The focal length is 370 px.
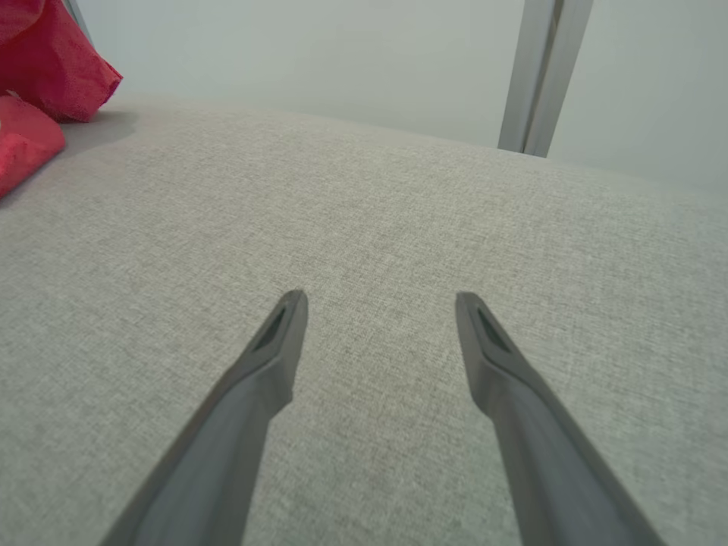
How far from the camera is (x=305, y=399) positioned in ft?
0.422

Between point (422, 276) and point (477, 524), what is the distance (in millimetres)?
97

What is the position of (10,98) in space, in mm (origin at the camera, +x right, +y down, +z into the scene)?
(-296, -147, 301)

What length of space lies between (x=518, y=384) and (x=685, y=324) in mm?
121

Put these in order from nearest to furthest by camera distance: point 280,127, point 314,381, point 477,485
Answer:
point 477,485
point 314,381
point 280,127

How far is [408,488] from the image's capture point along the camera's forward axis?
0.107 m

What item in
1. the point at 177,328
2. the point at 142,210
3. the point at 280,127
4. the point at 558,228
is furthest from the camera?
the point at 280,127

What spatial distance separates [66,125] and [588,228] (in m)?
0.450

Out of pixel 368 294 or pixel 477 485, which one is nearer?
pixel 477 485

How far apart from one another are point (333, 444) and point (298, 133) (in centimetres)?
26.5

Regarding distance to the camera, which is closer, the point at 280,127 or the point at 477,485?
the point at 477,485

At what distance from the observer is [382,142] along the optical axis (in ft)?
0.969

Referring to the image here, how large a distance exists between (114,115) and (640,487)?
47.6 cm

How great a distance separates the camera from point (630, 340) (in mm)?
141

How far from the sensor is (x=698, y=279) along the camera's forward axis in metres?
0.166

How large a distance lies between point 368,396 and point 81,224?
0.202 metres

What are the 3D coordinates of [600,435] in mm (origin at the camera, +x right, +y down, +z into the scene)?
(74, 51, 115)

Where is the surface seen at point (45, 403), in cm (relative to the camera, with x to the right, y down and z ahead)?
(-11.6, 4.8, 13.4)

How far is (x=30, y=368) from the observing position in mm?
145

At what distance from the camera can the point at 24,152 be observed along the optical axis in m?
0.262

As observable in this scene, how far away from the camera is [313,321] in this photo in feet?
0.504

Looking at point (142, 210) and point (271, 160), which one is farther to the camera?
point (271, 160)

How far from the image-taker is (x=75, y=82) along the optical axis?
0.321m
